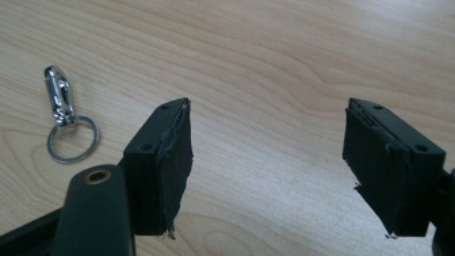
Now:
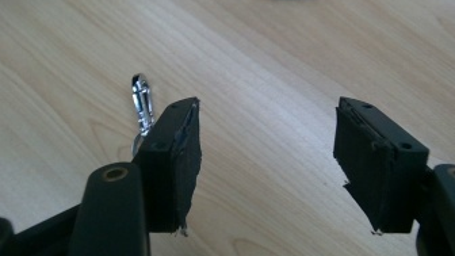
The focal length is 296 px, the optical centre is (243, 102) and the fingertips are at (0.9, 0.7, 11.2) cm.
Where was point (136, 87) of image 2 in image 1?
[49, 77]
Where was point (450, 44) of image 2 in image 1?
[358, 0]
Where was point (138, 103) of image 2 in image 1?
[49, 89]
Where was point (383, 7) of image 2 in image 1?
out of view
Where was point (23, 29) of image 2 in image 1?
out of view
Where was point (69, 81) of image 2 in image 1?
out of view
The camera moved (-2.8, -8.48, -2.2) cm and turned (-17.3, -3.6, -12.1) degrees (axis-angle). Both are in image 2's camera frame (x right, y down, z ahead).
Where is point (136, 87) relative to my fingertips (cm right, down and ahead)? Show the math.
Match in image 1: (49, 77)
Lens distortion: small
With the camera's turn undone = (49, 77) rotated by (17.3, 3.6, 12.1) degrees = (77, -57)
Disparity in y = -57 − 87 = -144 px
Pixels from centre = -57 − 102 = -159 px
Depth = (focal length × move down − pixels from centre × move ahead) ÷ disparity = (296 × (-8.48) − (-159) × (-2.2)) ÷ (-144) = (-2510.08 − 349.8) ÷ (-144) = -2859.88 ÷ (-144) = 19.9 cm
Right of the camera = (x − centre x) × depth ÷ focal length = (136 − 243) × 19.9 ÷ 296 = -7.2 cm
Down from the camera = (y − centre y) × depth ÷ focal length = (87 − 102) × 19.9 ÷ 296 = -1.0 cm
From the fingertips = (right, down, depth) − fingertips = (-7.2, -1.0, 19.9) − (0.9, 0.7, 11.2) = (-8.1, -1.7, 8.7) cm
Is that point where the fingertips would close? no
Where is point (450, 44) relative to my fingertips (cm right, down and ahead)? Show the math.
Match in image 1: (358, 0)
Lens distortion: small
With the camera's turn undone = (358, 0) rotated by (17.3, 3.6, 12.1) degrees = (434, -84)
Disparity in y = -84 − 44 = -128 px
Pixels from centre = -84 − 102 = -186 px
Depth = (focal length × move down − pixels from centre × move ahead) ÷ disparity = (296 × (-8.48) − (-186) × (-2.2)) ÷ (-128) = (-2510.08 − 409.2) ÷ (-128) = -2919.28 ÷ (-128) = 22.8 cm
Right of the camera ≈ 16.2 cm
Down from the camera ≈ -4.6 cm
From the fingertips = (right, down, depth) − fingertips = (16.2, -4.6, 22.8) − (0.9, 0.7, 11.2) = (15.3, -5.3, 11.6) cm
Is that point where the fingertips would close? no
